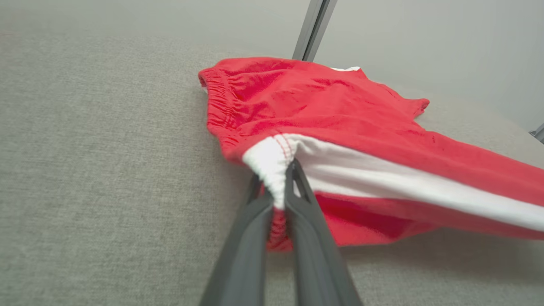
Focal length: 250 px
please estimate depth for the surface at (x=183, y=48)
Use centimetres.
The surface at (x=183, y=48) sits about 31.4 centimetres away.
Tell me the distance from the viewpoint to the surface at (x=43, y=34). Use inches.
It's 10.2 inches away.
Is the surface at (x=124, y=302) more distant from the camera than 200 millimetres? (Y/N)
N.
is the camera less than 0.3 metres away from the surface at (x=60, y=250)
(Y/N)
Y.
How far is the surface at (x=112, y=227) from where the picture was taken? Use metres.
Close to 0.137 metres.
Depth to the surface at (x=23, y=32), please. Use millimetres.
About 253 millimetres.
